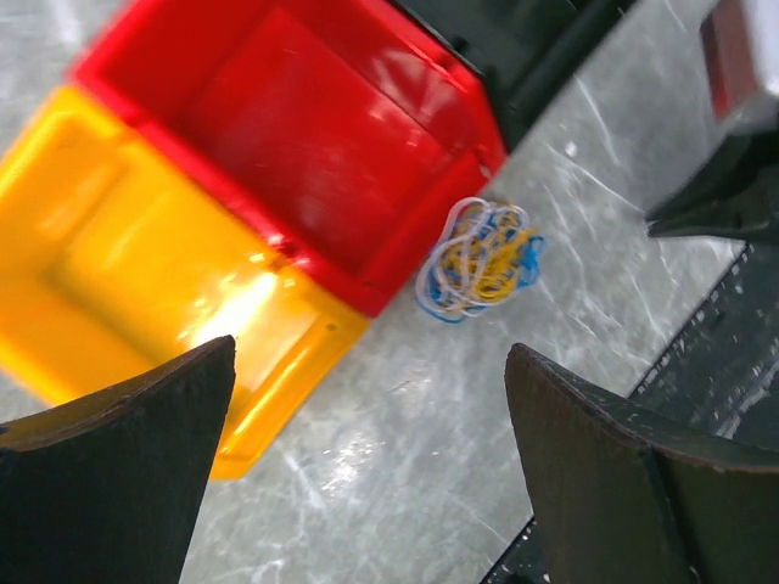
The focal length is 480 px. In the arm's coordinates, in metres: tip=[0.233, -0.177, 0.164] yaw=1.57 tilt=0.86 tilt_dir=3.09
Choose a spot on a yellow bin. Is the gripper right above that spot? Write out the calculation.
Yellow bin: pixel (125, 268)
Where the gripper would land: (365, 322)
Gap right in the picture ≈ -0.146 m
Gap up in the picture ≈ 0.029 m
Picture right, in the arm's axes = (cos(yaw), sin(yaw)) = (cos(1.57), sin(1.57)) = (0.001, 1.000)
Picture up, in the arm's axes = (-sin(yaw), cos(yaw)) = (-1.000, 0.001)
Move = gap right × picture right + gap up × picture up = -0.146 × (0.001, 1.000) + 0.029 × (-1.000, 0.001) = (-0.029, -0.146) m
Goal = tip + move = (0.233, -0.177) + (-0.029, -0.146) = (0.204, -0.323) m
Distance to move = √((-0.029)² + (-0.146)²) = 0.149 m
Lined up (within 0.02 m)? 0.149 ≥ 0.02, so no
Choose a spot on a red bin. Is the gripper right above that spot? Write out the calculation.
Red bin: pixel (320, 116)
Where the gripper would land: (365, 322)
Gap right in the picture ≈ -0.029 m
Gap up in the picture ≈ 0.123 m
Picture right, in the arm's axes = (cos(yaw), sin(yaw)) = (cos(1.57), sin(1.57)) = (0.001, 1.000)
Picture up, in the arm's axes = (-sin(yaw), cos(yaw)) = (-1.000, 0.001)
Move = gap right × picture right + gap up × picture up = -0.029 × (0.001, 1.000) + 0.123 × (-1.000, 0.001) = (-0.123, -0.029) m
Goal = tip + move = (0.233, -0.177) + (-0.123, -0.029) = (0.110, -0.206) m
Distance to move = √((-0.123)² + (-0.029)²) = 0.126 m
Lined up (within 0.02 m)? 0.126 ≥ 0.02, so no
